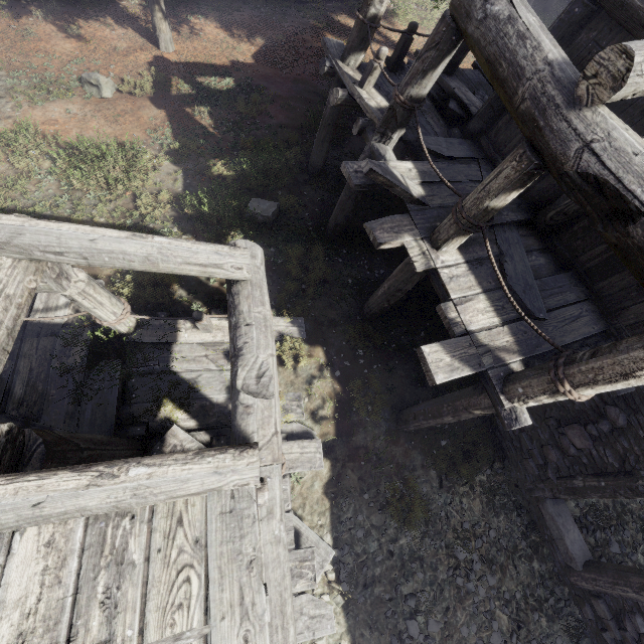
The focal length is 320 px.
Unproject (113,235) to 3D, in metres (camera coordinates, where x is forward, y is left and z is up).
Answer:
(3.30, 2.14, 0.88)

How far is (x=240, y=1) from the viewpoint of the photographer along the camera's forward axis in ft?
43.4

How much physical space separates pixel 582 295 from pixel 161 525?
607 cm

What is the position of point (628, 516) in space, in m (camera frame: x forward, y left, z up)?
(7.51, -7.15, -4.54)

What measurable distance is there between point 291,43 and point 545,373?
14743 millimetres

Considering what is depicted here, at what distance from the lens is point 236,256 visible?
3840 millimetres

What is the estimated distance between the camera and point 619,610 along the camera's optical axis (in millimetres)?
5266

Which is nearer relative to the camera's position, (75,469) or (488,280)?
(75,469)

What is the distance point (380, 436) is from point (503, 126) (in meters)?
6.17

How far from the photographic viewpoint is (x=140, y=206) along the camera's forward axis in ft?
24.3

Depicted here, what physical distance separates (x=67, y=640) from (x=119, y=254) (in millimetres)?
3065

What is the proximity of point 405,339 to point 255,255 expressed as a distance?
12.8 ft

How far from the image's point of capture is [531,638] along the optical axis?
245 inches

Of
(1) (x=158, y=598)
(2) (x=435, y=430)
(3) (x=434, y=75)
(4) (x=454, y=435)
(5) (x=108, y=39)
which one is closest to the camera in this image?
(1) (x=158, y=598)

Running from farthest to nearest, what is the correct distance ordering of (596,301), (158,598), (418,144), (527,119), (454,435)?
1. (454,435)
2. (418,144)
3. (596,301)
4. (527,119)
5. (158,598)

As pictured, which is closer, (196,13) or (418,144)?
(418,144)

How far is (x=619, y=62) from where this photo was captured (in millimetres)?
2602

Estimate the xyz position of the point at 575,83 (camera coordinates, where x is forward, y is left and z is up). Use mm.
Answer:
(3016, -2370, 2238)

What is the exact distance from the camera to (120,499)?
2.45m

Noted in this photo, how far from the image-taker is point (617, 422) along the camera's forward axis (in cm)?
486

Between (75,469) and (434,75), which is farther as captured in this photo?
(434,75)

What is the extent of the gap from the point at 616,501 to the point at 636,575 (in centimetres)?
328

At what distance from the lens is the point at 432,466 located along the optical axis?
6.74 meters
